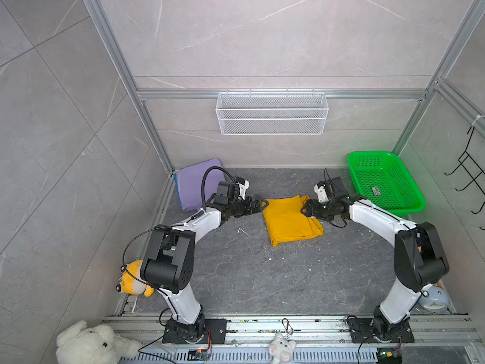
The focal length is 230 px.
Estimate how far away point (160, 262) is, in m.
0.491
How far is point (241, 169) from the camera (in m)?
1.225
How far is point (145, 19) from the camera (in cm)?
75.4
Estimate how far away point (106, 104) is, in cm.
79.1
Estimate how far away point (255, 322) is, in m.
0.783
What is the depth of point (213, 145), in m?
1.147
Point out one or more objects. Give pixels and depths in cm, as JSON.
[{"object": "white plush bear", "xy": [79, 343], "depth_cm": 55.7}, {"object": "white wire mesh basket", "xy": [235, 116], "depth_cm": 90.0}, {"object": "aluminium base rail", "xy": [241, 331], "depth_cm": 76.2}]
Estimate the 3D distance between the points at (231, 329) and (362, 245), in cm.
59.4
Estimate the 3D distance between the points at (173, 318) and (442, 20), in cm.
125.0
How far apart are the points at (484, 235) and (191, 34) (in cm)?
116.7
